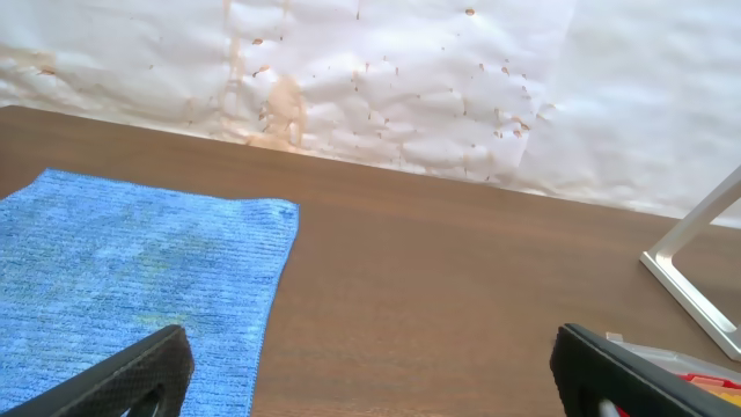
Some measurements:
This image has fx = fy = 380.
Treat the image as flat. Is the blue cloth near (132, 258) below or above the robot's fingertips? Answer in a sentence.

In the image, the blue cloth near (132, 258) is above the robot's fingertips.

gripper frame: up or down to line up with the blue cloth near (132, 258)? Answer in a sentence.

For pointing at the blue cloth near (132, 258), the required vertical shift in gripper coordinates is down.

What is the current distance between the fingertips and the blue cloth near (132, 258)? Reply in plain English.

Straight-line range from the fingertips to the blue cloth near (132, 258): 323 mm.

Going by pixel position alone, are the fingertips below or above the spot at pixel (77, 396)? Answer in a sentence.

In the picture, the fingertips are above the spot at pixel (77, 396).

